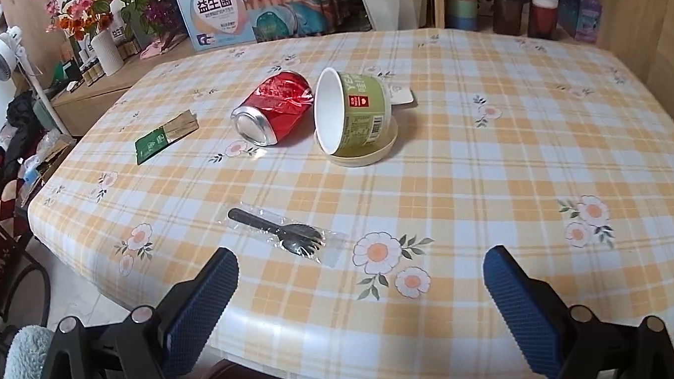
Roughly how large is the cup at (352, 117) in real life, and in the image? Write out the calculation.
True size ≈ 7.3 cm
Edges: (352, 73), (352, 149)
Size in the image = 149 - 73 = 76 px
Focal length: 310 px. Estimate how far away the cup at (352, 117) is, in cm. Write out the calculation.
Depth = focal length · true size / size in the image = 310 · 7.3 / 76 = 29.8 cm
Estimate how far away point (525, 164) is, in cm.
29.1
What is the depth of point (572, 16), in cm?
55.8
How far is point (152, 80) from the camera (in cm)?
63.3
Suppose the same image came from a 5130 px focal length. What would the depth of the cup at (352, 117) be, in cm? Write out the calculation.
Depth = focal length · true size / size in the image = 5130 · 7.3 / 76 = 492.8 cm
